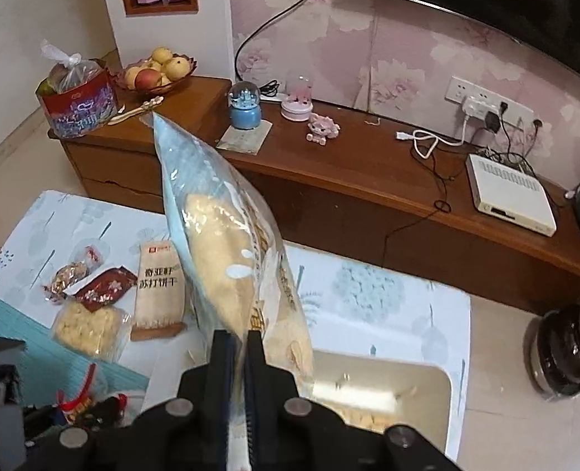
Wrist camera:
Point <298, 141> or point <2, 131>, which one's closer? Point <298, 141>.
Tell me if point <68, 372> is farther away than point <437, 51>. No.
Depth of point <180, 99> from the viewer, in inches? 37.4 inches.
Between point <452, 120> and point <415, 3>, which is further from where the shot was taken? Point <452, 120>.
